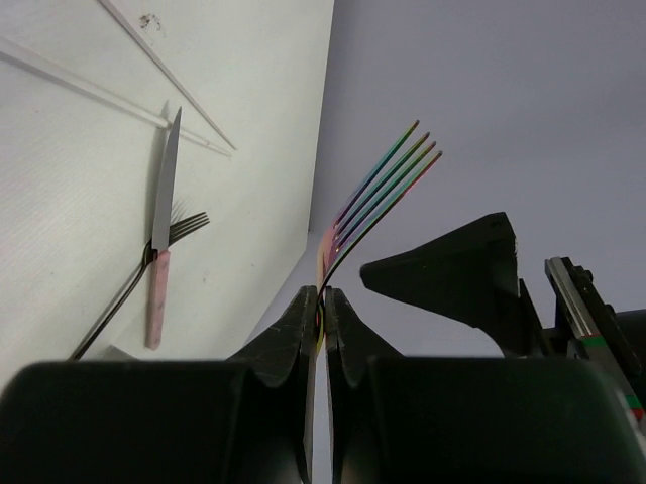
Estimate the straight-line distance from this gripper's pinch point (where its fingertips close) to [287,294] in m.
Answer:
0.629

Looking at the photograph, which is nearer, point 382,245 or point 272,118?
point 272,118

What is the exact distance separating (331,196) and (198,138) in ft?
1.473

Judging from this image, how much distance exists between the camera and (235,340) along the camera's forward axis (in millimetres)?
635

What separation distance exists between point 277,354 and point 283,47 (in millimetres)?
370

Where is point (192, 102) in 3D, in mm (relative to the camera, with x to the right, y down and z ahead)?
(-93, -101, 290)

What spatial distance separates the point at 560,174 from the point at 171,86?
1.609 ft

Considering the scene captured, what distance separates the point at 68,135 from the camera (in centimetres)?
20.7

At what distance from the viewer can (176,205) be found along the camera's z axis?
328 mm

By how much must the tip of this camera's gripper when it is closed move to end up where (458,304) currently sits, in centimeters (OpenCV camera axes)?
(7.5, 1.4, 6.5)

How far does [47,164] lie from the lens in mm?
204

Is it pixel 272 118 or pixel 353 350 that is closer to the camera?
pixel 353 350

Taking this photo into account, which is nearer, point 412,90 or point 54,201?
point 54,201

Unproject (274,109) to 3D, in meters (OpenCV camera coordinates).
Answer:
(-0.049, -0.140, 0.425)

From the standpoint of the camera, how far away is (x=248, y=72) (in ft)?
1.137

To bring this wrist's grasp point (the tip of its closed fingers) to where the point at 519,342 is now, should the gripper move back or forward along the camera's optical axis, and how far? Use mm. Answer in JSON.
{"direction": "forward", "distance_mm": 80}

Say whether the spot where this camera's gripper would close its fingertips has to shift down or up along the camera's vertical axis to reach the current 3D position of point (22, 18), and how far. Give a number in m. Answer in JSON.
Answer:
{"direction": "up", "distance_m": 0.114}

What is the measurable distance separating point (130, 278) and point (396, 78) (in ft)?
1.349

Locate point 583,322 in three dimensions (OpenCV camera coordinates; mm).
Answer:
(98, 30, 146)

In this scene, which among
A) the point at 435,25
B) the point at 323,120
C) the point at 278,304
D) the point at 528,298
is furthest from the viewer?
the point at 278,304

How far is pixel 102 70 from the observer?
210mm

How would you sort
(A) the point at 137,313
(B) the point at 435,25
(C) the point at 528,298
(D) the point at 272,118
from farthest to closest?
(B) the point at 435,25, (D) the point at 272,118, (A) the point at 137,313, (C) the point at 528,298

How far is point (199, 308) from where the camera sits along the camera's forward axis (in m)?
0.454

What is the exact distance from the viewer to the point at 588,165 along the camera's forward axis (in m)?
0.496

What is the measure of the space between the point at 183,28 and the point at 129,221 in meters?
0.134

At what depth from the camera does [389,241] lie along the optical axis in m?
0.770

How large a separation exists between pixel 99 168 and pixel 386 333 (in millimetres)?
607
